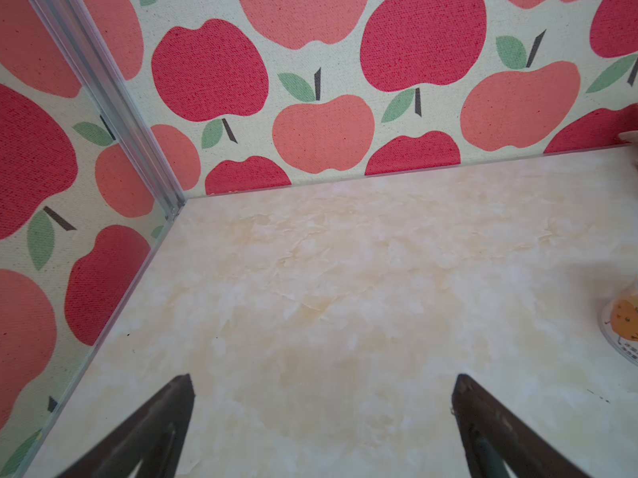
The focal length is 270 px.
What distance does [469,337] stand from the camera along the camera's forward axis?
0.275 meters

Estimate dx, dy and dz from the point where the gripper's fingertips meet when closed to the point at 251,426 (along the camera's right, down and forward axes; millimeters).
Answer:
(-62, 112, 155)

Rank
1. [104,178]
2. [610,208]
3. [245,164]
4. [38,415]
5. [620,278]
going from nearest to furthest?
1. [620,278]
2. [38,415]
3. [610,208]
4. [104,178]
5. [245,164]

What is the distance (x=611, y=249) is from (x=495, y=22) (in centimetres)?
33.1

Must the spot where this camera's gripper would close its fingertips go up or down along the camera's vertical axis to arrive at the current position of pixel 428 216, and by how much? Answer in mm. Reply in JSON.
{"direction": "up", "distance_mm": 82}

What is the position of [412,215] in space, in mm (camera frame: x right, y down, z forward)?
(145, -35, 413)

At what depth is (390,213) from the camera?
16.64 inches

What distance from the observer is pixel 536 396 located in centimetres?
23.3

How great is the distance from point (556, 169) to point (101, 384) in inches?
27.38

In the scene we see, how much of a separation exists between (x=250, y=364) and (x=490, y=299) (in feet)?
0.896

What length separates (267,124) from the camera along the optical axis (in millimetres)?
480

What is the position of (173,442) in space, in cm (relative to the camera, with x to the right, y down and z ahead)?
(-4.6, 6.0, 8.6)

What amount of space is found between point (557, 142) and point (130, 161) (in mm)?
791

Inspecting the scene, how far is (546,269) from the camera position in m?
0.314

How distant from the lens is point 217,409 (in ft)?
0.871

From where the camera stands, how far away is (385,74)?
429mm

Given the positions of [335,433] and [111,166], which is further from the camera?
[111,166]

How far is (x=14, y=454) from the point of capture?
298 millimetres

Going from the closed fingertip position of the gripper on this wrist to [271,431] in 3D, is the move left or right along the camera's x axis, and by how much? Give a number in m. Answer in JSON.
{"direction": "left", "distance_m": 0.043}

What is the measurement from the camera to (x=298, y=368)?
28.0 centimetres

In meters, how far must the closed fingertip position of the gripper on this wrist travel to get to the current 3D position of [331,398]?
0.186

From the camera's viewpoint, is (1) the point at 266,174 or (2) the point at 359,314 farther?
(1) the point at 266,174

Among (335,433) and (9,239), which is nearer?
(335,433)

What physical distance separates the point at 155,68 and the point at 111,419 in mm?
454

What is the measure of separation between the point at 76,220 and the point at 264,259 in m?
0.271

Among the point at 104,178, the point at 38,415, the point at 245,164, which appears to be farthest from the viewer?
the point at 245,164

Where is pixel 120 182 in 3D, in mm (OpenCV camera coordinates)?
(-344, -93, 466)
